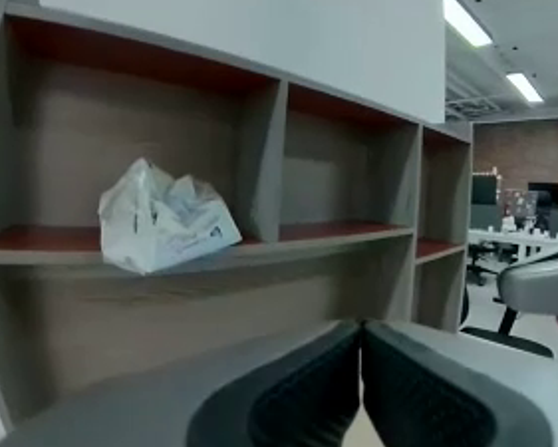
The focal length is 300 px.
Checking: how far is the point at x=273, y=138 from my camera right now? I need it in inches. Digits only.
15.6

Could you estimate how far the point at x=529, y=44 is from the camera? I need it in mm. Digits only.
2023

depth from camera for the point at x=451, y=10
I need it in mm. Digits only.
1461

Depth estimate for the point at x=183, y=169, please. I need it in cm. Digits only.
39.7

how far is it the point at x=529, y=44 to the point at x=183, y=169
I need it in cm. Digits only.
354.6

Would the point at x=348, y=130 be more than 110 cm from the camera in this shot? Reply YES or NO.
NO.

